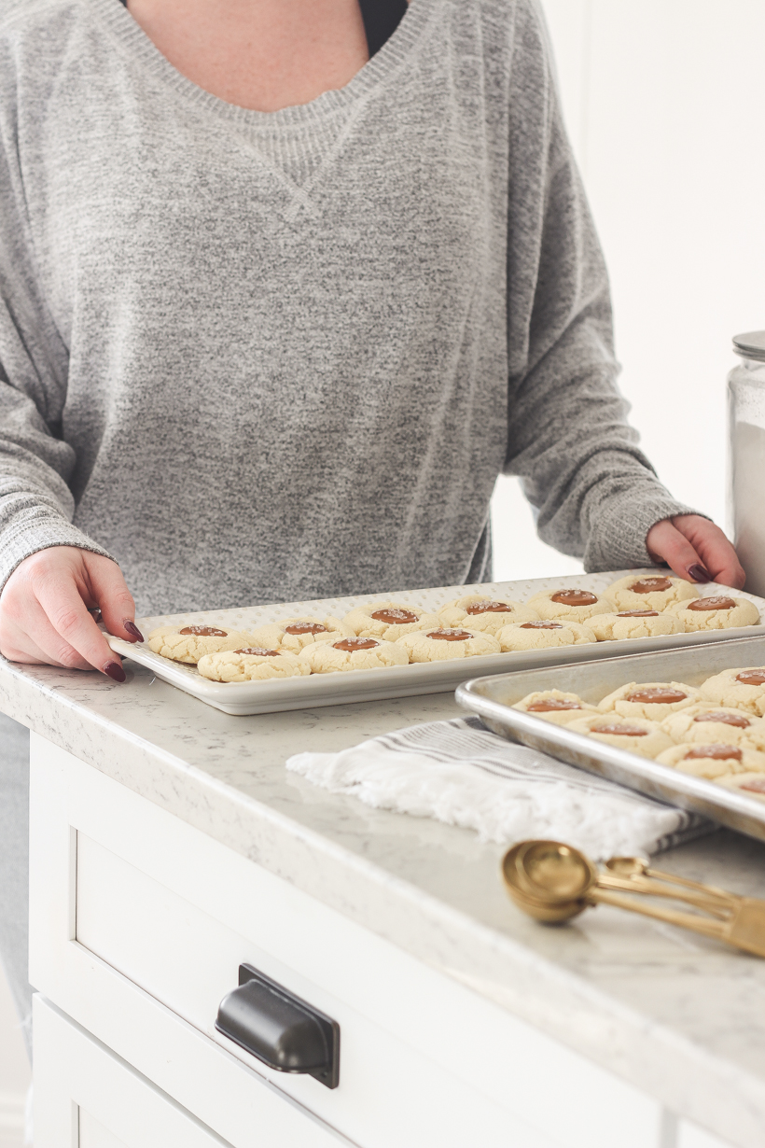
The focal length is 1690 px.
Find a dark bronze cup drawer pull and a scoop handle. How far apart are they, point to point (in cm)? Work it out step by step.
Dark bronze cup drawer pull: pixel (280, 1028), depth ≈ 99.7 cm
Scoop handle: pixel (665, 915), depth ≈ 83.9 cm
Difference in the image plane ≈ 22.3 cm
Depth difference = 99.7 - 83.9 = 15.8 cm
Total distance = √(difference in the image plane² + depth difference²) = √(22.3² + 15.8²) = 27.3 cm
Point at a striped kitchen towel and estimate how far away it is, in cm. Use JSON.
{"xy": [496, 790], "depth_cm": 97.4}
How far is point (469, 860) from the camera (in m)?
0.931
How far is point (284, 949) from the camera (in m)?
1.024
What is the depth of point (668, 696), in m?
1.102
